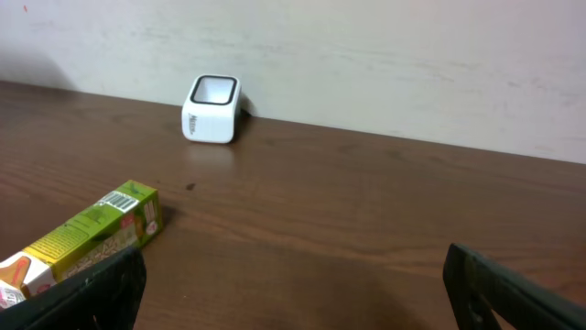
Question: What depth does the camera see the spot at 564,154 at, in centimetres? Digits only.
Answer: 54.6

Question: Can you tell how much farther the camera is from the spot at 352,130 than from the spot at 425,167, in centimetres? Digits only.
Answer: 11.0

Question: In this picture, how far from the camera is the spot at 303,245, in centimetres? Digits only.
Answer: 32.5

